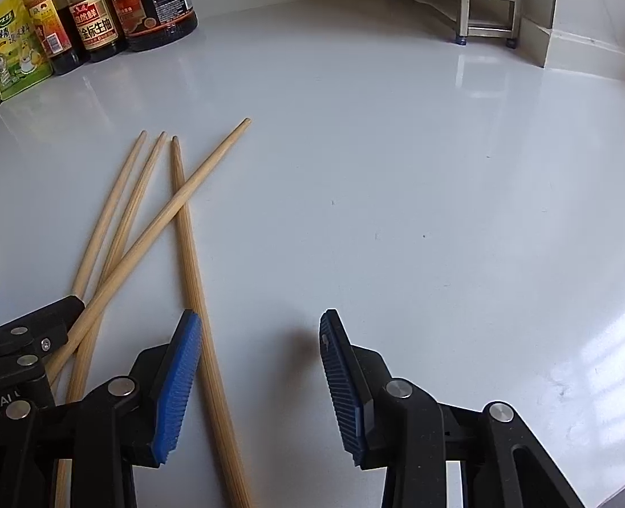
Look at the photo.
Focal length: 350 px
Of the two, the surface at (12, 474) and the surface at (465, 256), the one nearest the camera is the surface at (12, 474).
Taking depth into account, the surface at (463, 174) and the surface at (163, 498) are 0.21 m apart.
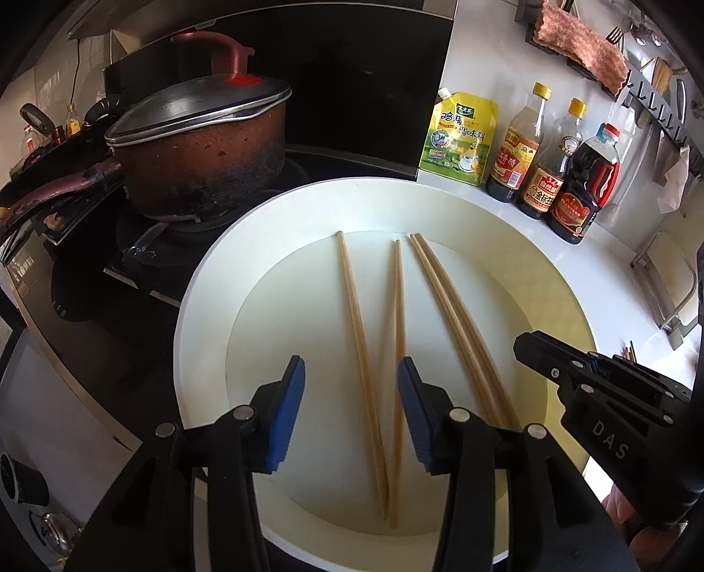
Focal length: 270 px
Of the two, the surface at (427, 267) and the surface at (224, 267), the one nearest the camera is the surface at (224, 267).
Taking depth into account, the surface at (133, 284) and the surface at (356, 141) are 0.40 m apart.
